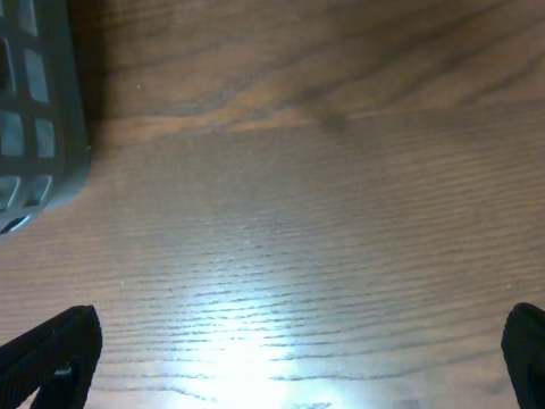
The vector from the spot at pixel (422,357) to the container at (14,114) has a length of 26.0 cm.
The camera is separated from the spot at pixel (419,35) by 21.1 cm.
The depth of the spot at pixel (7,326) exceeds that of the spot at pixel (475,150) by 6.7 cm.
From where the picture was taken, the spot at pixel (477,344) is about 21.8 cm away.
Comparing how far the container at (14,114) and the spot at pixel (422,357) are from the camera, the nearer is the container at (14,114).
